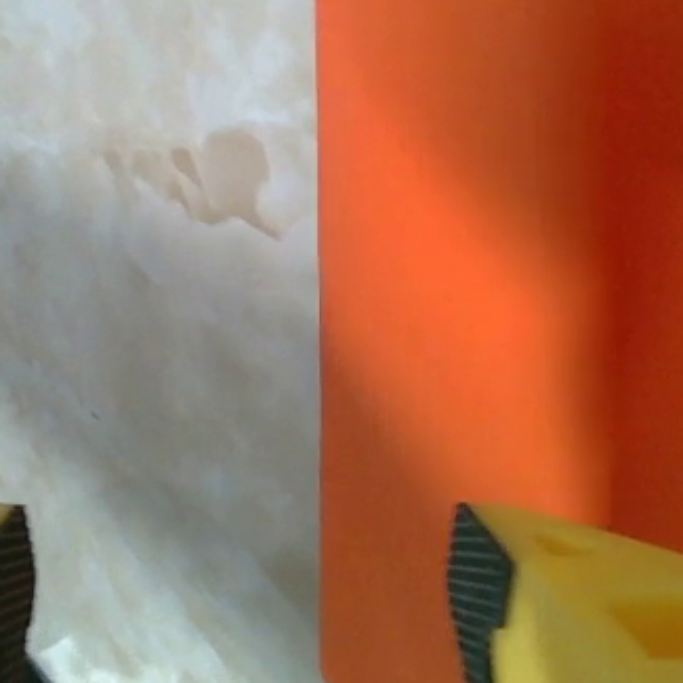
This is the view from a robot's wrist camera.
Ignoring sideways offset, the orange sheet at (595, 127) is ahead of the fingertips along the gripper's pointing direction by 6 cm.
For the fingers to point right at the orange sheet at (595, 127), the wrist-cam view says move up.
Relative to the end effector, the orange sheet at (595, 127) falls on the right.
